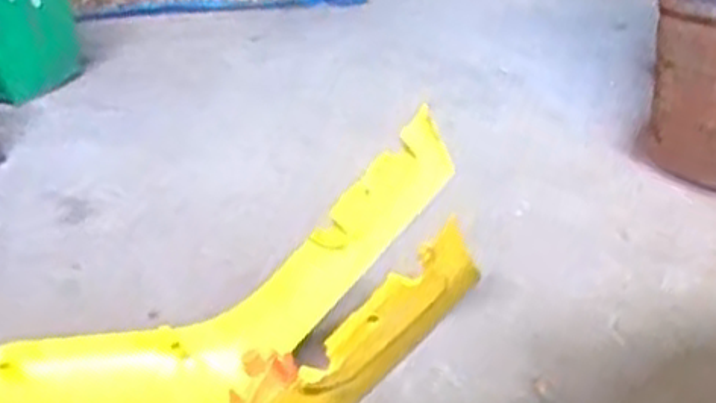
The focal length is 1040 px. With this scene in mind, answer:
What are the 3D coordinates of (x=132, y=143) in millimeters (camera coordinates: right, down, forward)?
(-462, -120, 2202)

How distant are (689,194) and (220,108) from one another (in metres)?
1.025

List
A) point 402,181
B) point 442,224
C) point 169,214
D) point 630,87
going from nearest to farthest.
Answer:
point 442,224
point 402,181
point 169,214
point 630,87

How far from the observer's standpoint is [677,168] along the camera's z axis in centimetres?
201.8

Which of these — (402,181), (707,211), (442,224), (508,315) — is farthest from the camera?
(707,211)

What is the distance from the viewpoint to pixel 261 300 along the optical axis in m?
1.279

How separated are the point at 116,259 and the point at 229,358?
85.4cm

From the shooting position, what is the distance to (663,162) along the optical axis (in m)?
2.045

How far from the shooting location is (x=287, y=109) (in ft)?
7.442

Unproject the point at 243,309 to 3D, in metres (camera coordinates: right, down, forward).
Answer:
(-0.138, 0.132, 1.275)

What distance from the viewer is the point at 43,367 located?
124.0 cm

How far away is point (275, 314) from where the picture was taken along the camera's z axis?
1.267 m

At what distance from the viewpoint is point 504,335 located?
1.452 m

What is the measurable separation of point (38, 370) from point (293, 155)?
3.430 ft

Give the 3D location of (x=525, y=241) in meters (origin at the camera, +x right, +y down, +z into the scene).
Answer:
(0.361, 0.087, 2.209)

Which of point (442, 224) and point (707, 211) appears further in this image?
point (707, 211)

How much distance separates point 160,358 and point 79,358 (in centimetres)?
9.5

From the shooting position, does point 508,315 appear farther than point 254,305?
Yes

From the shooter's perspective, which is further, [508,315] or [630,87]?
[630,87]

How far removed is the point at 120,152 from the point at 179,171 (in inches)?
4.87

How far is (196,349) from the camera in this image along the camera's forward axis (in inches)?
50.01

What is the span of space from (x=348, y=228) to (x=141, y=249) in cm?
91.5

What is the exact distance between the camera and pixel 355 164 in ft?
6.956
